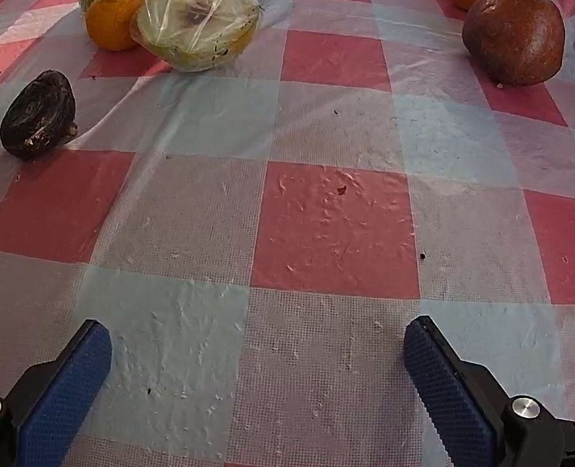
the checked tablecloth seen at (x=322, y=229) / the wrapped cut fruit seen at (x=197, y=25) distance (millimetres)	115
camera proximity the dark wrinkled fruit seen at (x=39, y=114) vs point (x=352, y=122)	dark wrinkled fruit seen at (x=39, y=114)
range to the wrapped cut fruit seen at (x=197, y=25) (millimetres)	172
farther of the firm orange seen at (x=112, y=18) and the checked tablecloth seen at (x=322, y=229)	firm orange
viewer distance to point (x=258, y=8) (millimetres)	182
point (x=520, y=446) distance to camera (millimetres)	61
